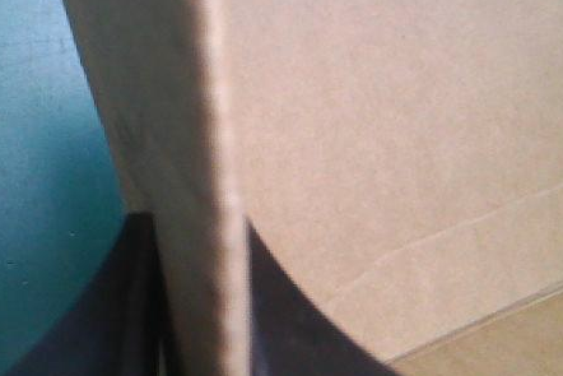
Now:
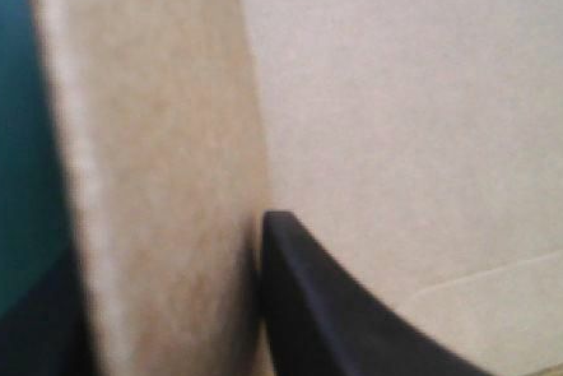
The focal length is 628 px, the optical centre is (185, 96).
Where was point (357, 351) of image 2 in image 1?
on the gripper
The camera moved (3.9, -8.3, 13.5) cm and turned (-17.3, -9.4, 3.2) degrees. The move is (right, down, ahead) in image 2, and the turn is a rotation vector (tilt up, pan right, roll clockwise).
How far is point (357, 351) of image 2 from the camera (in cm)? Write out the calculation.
Same point in image 1: it moves with the camera, so can't triangulate
Depth by eye: about 7.3 cm
